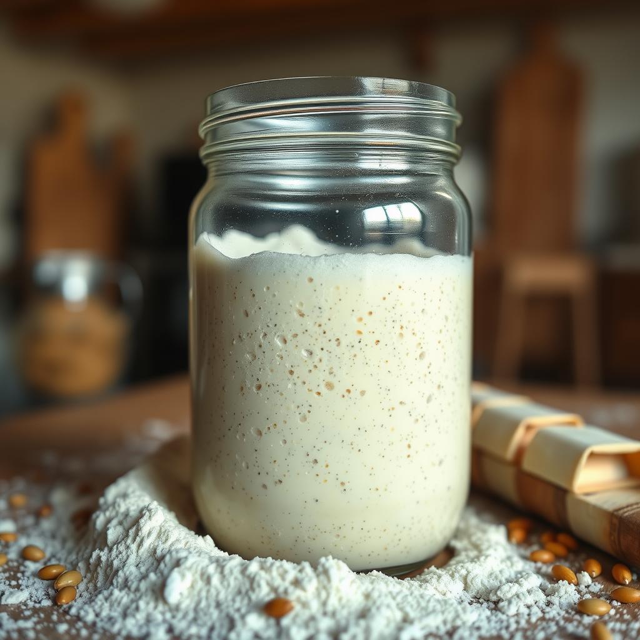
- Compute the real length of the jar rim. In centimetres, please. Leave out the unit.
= 6.9
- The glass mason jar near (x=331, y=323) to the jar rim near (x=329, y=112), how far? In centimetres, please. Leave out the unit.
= 5.8
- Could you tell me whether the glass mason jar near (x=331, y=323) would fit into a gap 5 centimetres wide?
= No.
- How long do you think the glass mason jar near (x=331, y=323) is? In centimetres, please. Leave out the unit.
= 13.3
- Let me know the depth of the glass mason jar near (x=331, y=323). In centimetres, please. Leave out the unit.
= 29.0
